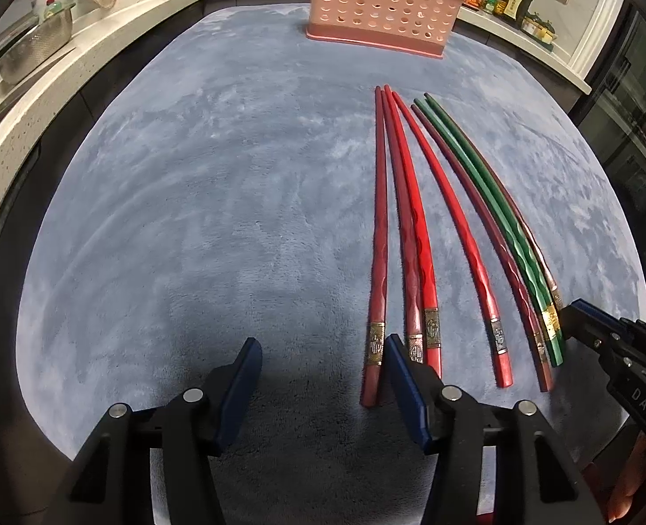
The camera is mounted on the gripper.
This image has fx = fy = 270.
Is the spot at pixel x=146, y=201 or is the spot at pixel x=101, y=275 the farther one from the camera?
The spot at pixel x=146, y=201
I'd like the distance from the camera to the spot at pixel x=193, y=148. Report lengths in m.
About 0.162 m
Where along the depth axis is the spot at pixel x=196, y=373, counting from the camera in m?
About 0.109 m
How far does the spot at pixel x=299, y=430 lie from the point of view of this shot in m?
About 0.104 m
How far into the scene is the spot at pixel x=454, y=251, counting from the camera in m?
About 0.146 m
